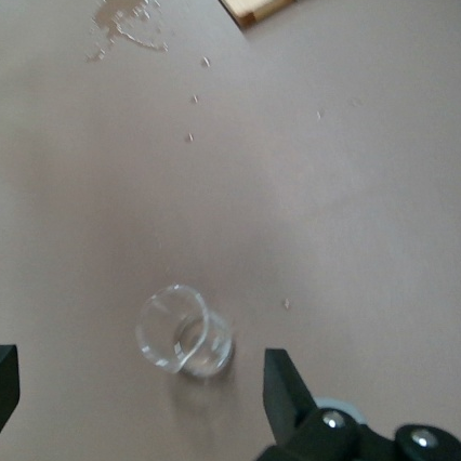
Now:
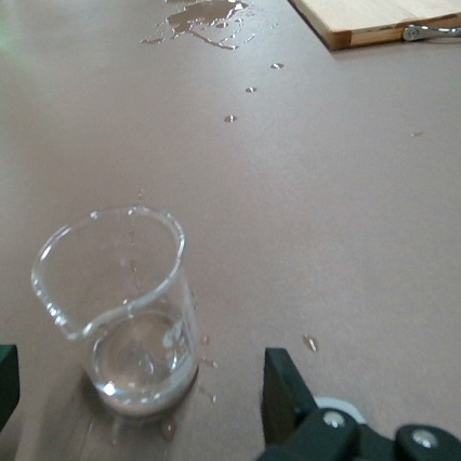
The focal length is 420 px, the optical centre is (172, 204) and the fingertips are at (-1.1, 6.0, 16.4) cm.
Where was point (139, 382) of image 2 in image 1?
[207, 359]
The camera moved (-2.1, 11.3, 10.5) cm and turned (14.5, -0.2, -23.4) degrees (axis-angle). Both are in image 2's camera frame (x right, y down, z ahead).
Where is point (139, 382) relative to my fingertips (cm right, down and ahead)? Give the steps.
Match in image 1: (207, 359)
Lens distortion: small
With the camera's turn undone = (207, 359) rotated by (-14.5, 0.2, 23.4) degrees = (116, 494)
Parallax in y = 494 - 382 = 112 px
Pixels from centre = 494 - 204 = 290 px
Depth = (focal length * move down - pixels from centre * move ahead) / parallax = (420 * 11.3 - 290 * 10.5) / 112 = (4746 - 3045) / 112 = 1701 / 112 = 15.2 cm
Right of the camera = (x - centre x) * depth / focal length = (139 - 172) * 15.2 / 420 = -1.2 cm
Down from the camera = (y - centre y) * depth / focal length = (382 - 204) * 15.2 / 420 = 6.4 cm
From the fingertips = (right, down, depth) - fingertips = (-1.2, 6.4, 15.2) - (-1.1, 6.0, 16.4) = (-0.1, 0.4, -1.2) cm
If I closed now, would that point be between the fingertips? yes
